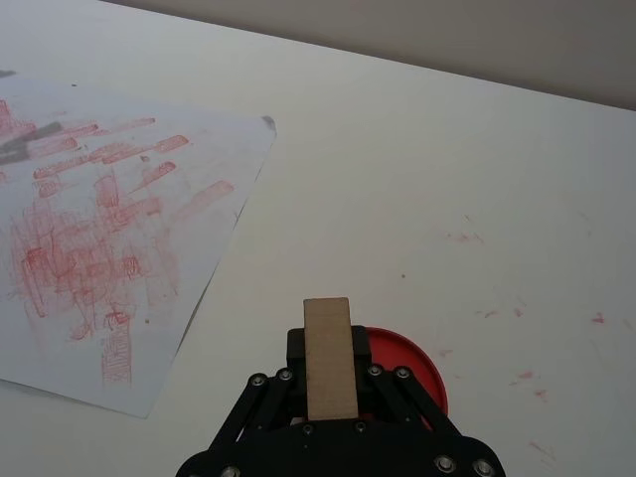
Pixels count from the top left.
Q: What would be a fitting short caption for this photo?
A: Gripper over a marked white table
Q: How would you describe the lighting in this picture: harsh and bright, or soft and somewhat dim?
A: Soft and somewhat dim
Q: The point near [328, 359] closer than the surface at [92, 337]?
A: yep
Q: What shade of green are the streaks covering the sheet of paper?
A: The streaks on the paper aren't green; they're mostly red.
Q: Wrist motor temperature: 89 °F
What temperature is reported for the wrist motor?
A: 89 °F
